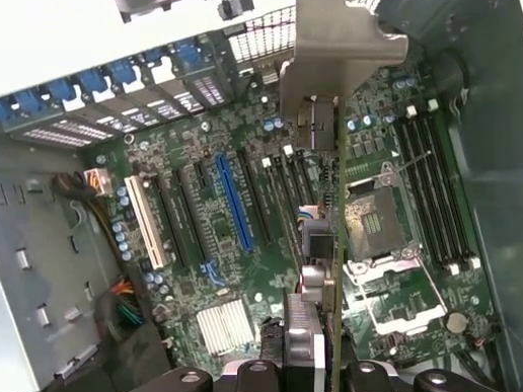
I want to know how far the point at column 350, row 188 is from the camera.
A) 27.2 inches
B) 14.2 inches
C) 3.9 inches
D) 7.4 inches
B)

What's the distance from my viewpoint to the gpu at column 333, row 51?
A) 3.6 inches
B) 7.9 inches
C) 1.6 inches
A)

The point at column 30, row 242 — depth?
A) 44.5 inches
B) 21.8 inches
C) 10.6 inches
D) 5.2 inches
C)

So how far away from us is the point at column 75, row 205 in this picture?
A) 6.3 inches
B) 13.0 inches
B)

